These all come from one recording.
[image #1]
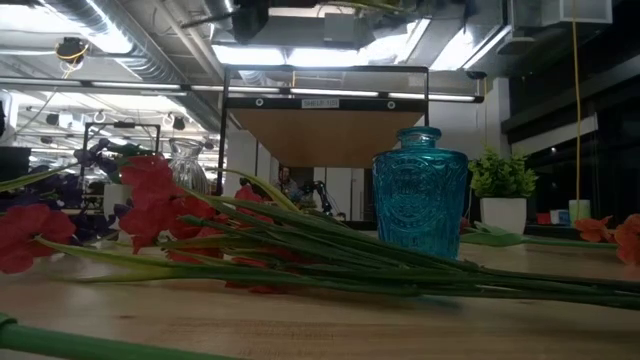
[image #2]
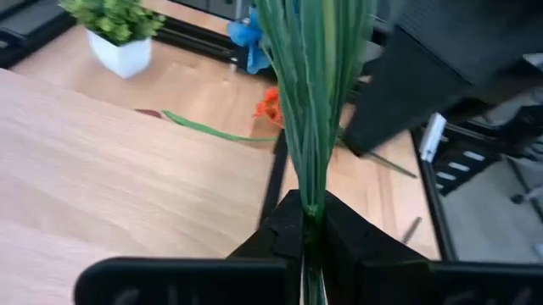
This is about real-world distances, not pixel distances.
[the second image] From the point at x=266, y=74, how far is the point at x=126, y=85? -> Somewhere around 11.0 inches.
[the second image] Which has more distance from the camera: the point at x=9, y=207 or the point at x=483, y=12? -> I'd go with the point at x=9, y=207.
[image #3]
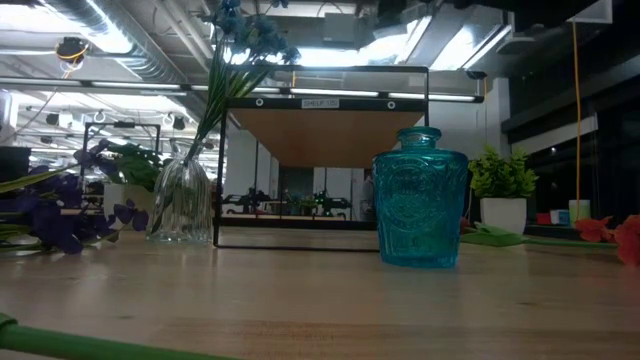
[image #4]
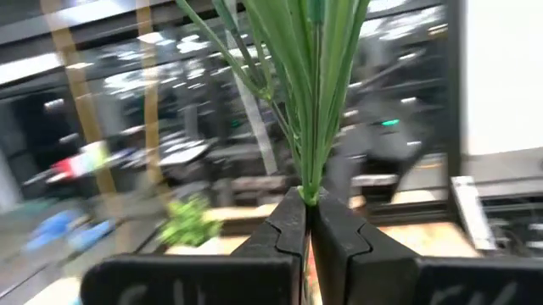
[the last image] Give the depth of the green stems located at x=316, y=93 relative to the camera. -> That's 3.6 inches.
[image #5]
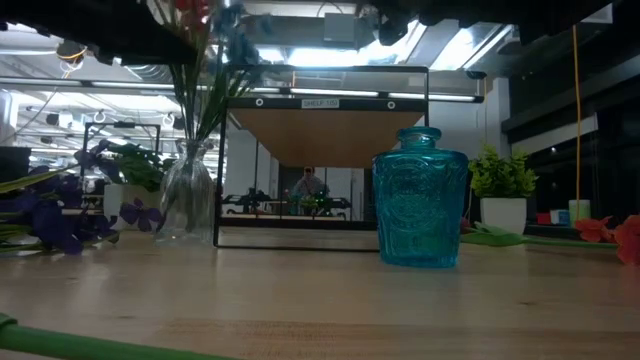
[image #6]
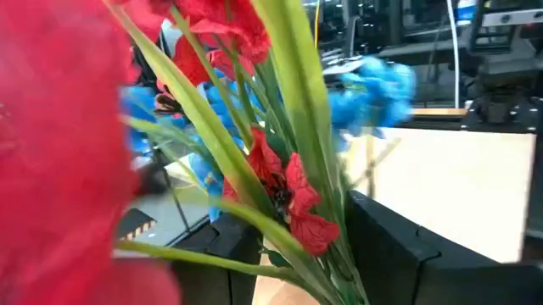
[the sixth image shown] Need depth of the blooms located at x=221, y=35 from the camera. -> 3.3 inches or so.
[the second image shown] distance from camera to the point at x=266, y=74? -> Estimated at 23.8 inches.
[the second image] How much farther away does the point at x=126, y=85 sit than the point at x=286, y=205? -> 15.1 inches behind.
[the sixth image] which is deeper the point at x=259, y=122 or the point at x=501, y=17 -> Farther: the point at x=501, y=17
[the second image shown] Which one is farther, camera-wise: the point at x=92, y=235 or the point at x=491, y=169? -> The point at x=491, y=169, by depth.
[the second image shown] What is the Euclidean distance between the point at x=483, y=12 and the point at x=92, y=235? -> Around 8.9 inches.
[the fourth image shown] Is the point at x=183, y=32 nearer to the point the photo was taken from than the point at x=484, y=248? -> No
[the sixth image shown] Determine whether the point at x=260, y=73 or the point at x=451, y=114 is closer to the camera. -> Looks like the point at x=260, y=73.
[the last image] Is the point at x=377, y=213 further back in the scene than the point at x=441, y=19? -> No
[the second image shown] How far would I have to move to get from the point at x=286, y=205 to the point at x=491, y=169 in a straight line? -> Around 104.9 inches, point to point.
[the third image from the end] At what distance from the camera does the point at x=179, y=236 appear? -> Close to 23.0 inches.
